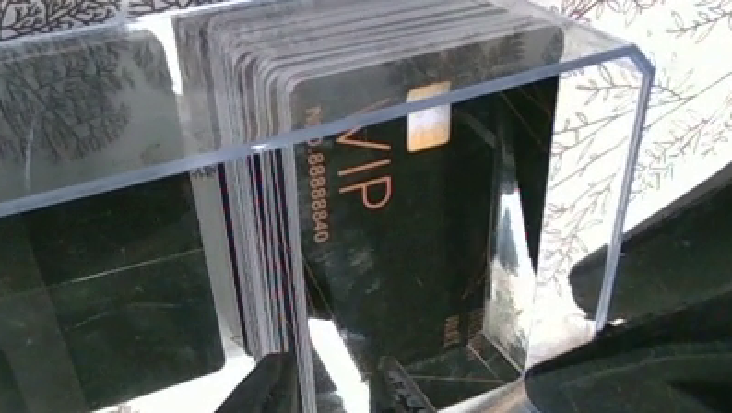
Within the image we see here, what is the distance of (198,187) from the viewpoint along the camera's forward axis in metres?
0.174

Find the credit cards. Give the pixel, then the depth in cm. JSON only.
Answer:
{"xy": [425, 172], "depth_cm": 14.3}

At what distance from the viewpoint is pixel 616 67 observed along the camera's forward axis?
21.5 cm

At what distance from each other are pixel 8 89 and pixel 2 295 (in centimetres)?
5.1

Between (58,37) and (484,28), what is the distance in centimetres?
7.8

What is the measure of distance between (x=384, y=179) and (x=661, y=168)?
0.134 metres

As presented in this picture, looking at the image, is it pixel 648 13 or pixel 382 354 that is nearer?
pixel 382 354

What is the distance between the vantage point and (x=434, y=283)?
158mm

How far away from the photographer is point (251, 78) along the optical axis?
13.1cm

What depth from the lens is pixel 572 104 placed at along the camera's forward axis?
0.706 ft

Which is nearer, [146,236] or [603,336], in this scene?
[603,336]

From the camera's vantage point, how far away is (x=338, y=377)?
0.159 metres

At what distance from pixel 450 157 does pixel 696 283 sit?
0.178 feet

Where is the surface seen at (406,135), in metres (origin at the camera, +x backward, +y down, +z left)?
(-0.137, -0.012, -0.007)

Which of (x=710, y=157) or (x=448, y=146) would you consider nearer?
(x=448, y=146)

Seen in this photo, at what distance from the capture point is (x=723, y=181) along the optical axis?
139mm

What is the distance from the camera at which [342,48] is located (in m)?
0.137

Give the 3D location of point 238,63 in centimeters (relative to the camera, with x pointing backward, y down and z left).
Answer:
(-13.7, -2.4, 2.2)
